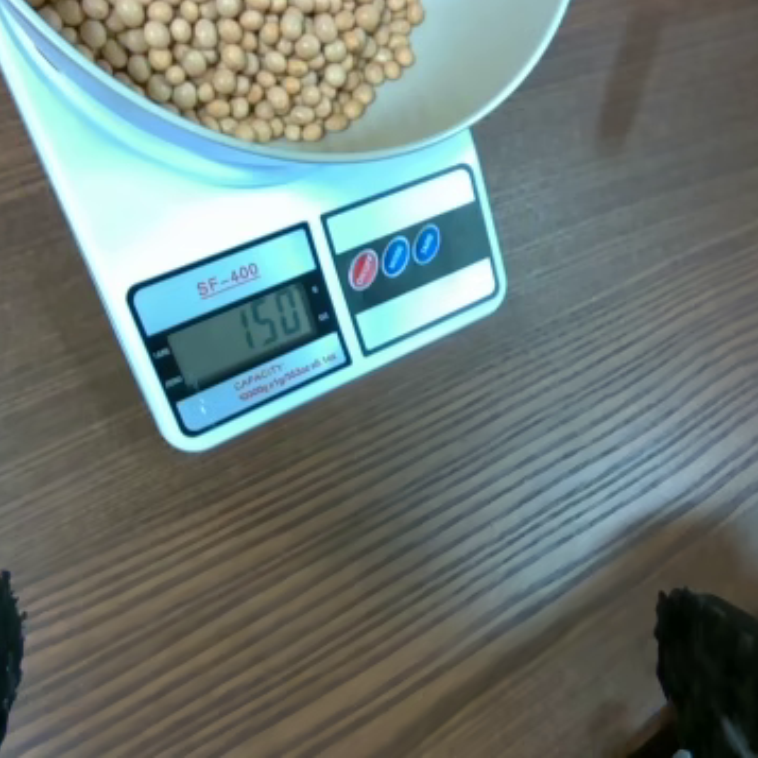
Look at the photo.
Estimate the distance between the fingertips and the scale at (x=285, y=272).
16.6 cm
